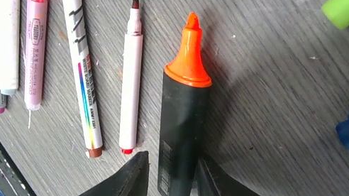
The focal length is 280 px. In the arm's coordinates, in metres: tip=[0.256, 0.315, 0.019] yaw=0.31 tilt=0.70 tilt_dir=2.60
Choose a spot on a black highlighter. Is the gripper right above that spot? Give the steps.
Black highlighter: pixel (182, 129)
Where the gripper would land: (172, 158)
Gap right in the picture ≈ 0.011 m
Gap up in the picture ≈ 0.023 m
Picture right, in the arm's axes = (cos(yaw), sin(yaw)) = (cos(0.31), sin(0.31)) = (0.952, 0.305)
Picture up, in the arm's axes = (-sin(yaw), cos(yaw)) = (-0.305, 0.952)
Move = gap right × picture right + gap up × picture up = 0.011 × (0.952, 0.305) + 0.023 × (-0.305, 0.952) = (0.003, 0.025) m
Goal = tip + move = (0.256, 0.315) + (0.003, 0.025) = (0.259, 0.340) m
Distance to move = √(0.003² + 0.025²) = 0.025 m
Lined up (within 0.02 m)? 0.025 ≥ 0.02, so no
